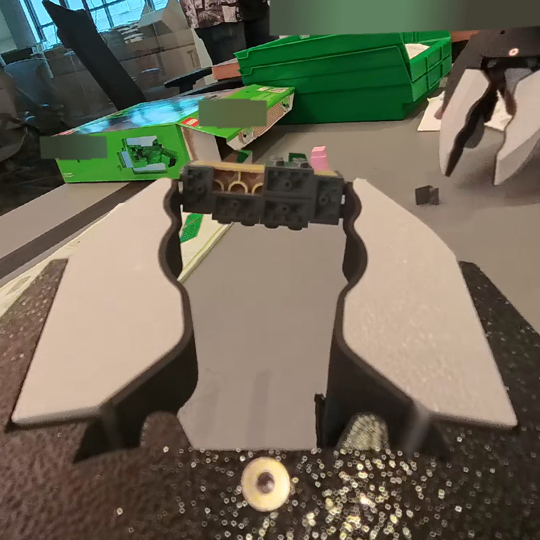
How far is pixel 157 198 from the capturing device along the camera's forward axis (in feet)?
0.36

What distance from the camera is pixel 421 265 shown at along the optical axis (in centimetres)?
9.2

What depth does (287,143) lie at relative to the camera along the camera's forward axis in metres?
0.56

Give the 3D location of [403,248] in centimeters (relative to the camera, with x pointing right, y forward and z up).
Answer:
(3.2, 9.6, 0.6)

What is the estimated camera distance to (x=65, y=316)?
78 millimetres

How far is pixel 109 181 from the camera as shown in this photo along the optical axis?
57.6 centimetres

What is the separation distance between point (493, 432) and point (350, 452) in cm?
2.4

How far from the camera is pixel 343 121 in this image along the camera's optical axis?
0.59m

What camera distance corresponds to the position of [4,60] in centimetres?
406.3

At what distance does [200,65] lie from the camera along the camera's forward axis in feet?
13.23

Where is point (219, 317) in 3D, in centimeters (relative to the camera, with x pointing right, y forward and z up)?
(-3.4, 26.8, -2.8)

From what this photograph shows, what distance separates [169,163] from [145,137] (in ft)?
0.15

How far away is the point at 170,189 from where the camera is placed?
0.11 m

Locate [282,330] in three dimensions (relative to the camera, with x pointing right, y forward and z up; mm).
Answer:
(7, 247, -33)
